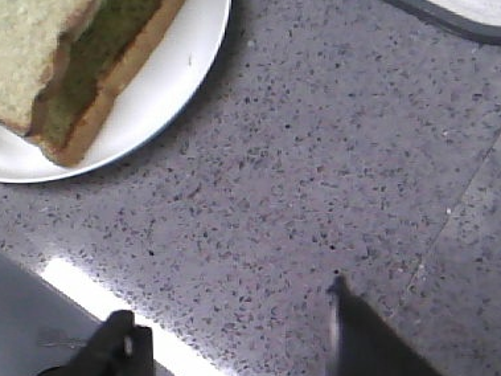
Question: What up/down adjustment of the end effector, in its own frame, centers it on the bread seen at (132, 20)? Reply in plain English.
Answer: For the arm to point straight at the bread seen at (132, 20), its up/down shift in gripper coordinates is 3.1 cm up.

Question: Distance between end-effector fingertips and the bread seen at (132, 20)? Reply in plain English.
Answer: Right now, the bread seen at (132, 20) is 22.2 cm from the gripper tips.

